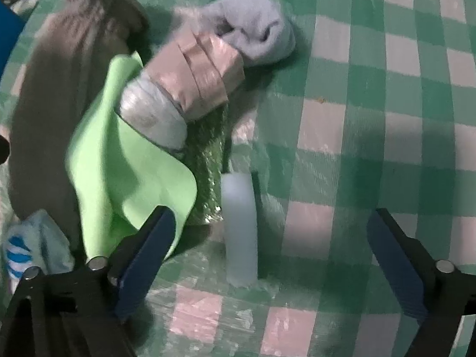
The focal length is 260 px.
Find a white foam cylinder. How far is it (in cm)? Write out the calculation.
Pixel: (238, 209)
Opposite edges: (224, 230), (257, 228)
Size in pixels = sqrt((257 - 224)^2 + (230 - 228)^2) = 33 px
Actual size ≈ 2.0 cm
Distance from the camera = focal length * actual size / size in pixels = 260 * 2.0 / 33 = 15.8 cm
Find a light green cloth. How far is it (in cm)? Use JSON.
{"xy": [121, 174], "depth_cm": 12.0}
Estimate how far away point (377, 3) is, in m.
0.19
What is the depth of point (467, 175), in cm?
15.2
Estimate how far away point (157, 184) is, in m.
0.13
